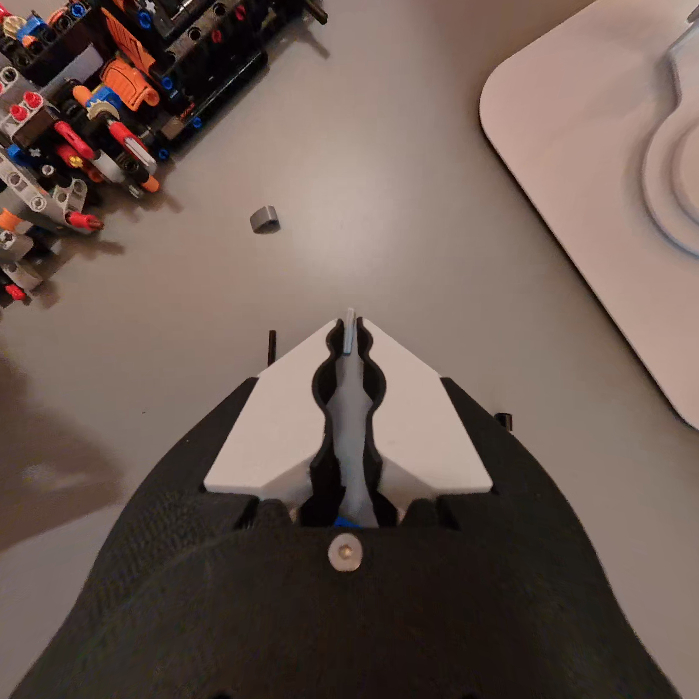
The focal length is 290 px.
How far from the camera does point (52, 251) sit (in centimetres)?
15.9

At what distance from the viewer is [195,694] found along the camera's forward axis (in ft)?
0.119

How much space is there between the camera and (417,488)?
6.5cm

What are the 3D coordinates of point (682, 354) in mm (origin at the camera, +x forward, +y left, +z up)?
(148, -168, -3)

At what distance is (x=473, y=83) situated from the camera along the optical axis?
15.8cm

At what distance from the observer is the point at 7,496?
0.156 m

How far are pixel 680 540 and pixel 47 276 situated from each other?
358 millimetres

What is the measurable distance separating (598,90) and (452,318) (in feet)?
0.459

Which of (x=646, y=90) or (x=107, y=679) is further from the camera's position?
(x=646, y=90)

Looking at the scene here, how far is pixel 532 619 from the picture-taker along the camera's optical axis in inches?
1.67

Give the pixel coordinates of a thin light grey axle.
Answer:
(350,332)

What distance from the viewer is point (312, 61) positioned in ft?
0.524

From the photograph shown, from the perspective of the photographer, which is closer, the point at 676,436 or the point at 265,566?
the point at 265,566

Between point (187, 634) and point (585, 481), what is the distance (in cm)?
18.3

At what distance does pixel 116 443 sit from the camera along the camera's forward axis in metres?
0.156

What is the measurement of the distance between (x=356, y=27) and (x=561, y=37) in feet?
0.354

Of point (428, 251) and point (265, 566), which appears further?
point (428, 251)

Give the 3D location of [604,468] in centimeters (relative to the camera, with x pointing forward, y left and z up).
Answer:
(15.1, -13.1, -6.1)
